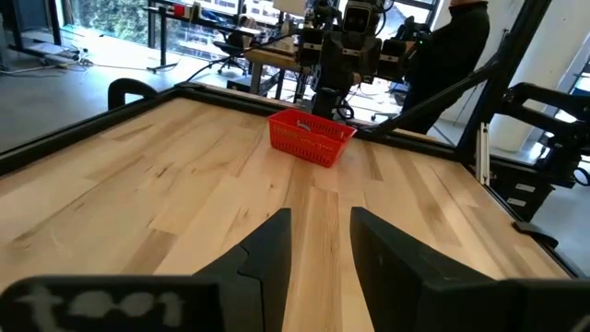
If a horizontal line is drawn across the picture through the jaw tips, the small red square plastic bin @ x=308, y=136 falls above it.
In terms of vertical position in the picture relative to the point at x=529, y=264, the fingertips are further up.
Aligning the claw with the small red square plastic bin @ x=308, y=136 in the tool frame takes 9 millimetres to the right and 72 millimetres down.
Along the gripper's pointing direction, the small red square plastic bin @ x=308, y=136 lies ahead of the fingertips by 426 millimetres.
